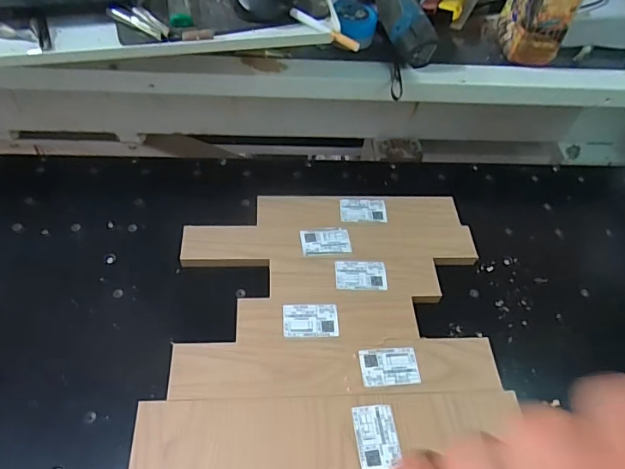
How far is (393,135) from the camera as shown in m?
1.054

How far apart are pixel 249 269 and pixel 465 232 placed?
28.1cm

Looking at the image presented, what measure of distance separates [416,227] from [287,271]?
18.1cm

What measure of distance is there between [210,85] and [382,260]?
31.0 cm

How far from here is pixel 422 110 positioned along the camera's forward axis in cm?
101.1

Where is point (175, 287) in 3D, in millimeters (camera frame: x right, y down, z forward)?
(-162, 63, 564)

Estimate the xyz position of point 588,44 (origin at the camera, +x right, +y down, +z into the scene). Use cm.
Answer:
(39.0, -26.9, 69.4)

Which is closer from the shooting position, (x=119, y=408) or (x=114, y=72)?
(x=119, y=408)

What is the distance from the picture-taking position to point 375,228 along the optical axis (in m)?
0.623

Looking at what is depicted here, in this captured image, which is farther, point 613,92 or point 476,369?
point 613,92

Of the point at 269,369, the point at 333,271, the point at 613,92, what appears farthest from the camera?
the point at 613,92

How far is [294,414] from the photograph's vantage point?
471 millimetres

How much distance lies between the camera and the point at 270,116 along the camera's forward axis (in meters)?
1.015

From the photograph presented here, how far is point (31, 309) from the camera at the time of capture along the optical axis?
534mm

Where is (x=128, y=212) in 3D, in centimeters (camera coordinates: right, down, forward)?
(-24.0, -2.9, 62.6)

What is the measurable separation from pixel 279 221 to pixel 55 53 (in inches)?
11.73

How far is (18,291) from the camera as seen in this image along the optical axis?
54.9cm

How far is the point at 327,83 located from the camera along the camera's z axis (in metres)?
0.627

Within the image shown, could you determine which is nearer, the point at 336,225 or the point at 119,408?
the point at 119,408

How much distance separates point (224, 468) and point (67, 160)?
478 mm

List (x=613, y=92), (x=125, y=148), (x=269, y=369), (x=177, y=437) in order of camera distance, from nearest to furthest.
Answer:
(x=177, y=437) < (x=269, y=369) < (x=613, y=92) < (x=125, y=148)

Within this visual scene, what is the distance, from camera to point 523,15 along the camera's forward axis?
63.5cm

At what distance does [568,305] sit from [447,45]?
38.6cm
